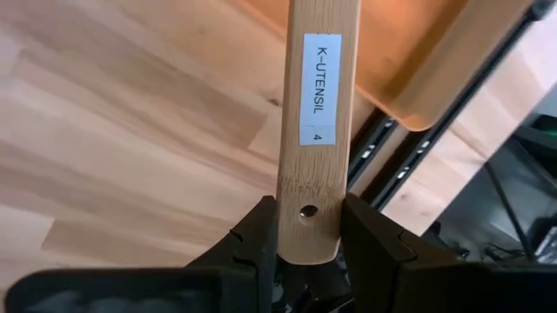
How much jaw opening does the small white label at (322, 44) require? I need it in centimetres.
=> 1.2
